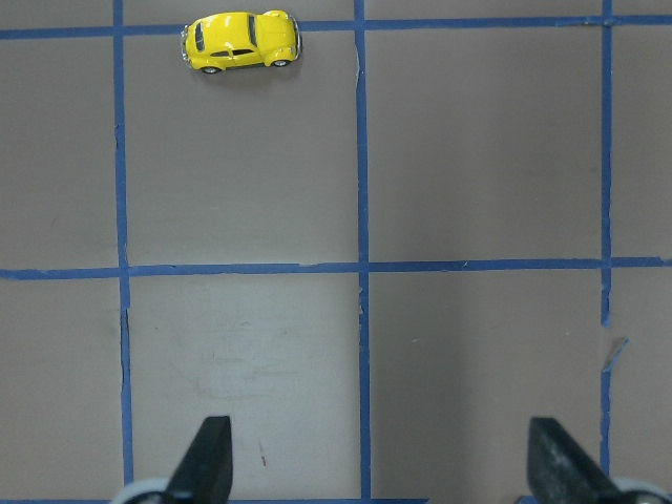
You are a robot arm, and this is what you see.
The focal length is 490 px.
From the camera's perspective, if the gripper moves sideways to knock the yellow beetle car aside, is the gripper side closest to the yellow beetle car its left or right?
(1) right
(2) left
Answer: (2) left
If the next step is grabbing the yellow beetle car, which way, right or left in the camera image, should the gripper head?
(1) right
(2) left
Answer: (2) left
